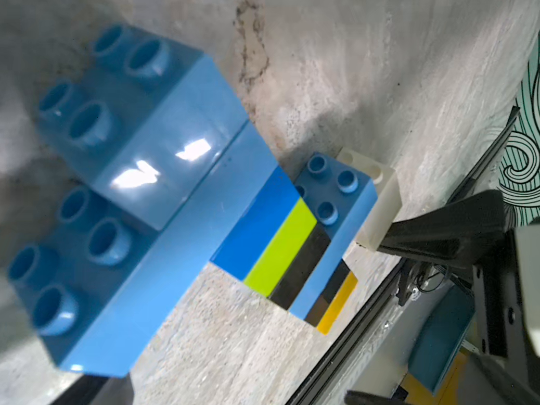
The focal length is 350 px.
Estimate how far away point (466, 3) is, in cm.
24.6
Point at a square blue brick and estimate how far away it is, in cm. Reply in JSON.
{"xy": [103, 279], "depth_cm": 7.5}
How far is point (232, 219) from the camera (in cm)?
9.0
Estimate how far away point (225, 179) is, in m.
0.084
